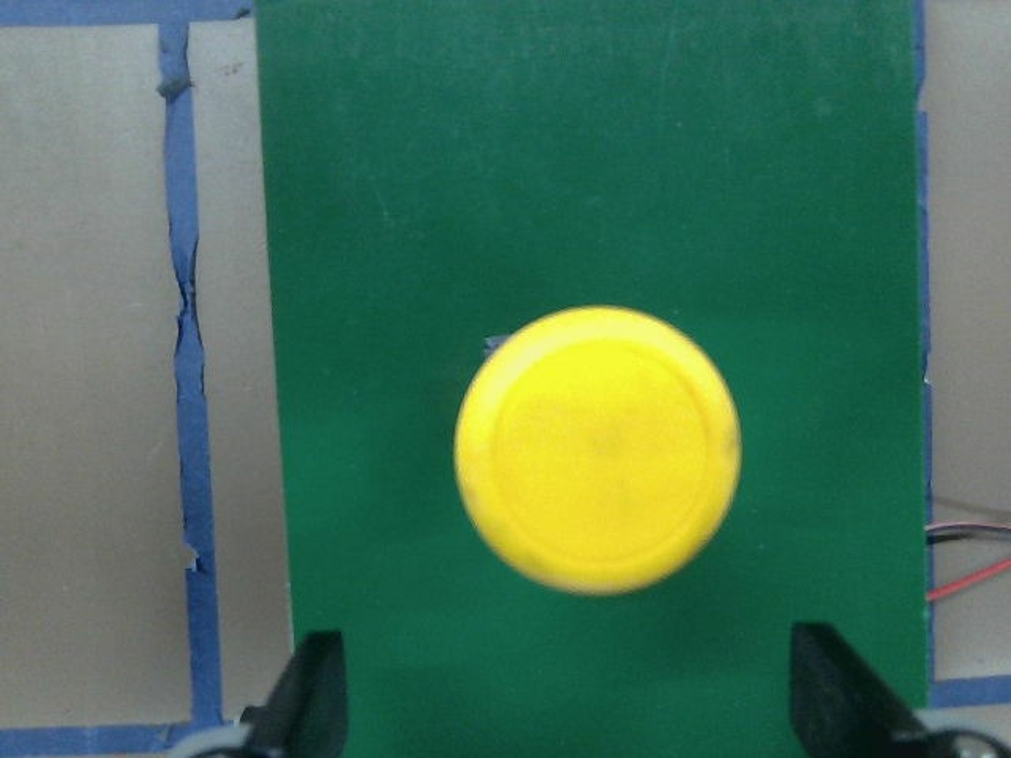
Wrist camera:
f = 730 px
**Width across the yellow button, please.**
Looks like 0.051 metres.

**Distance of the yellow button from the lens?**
Estimated at 0.128 metres.

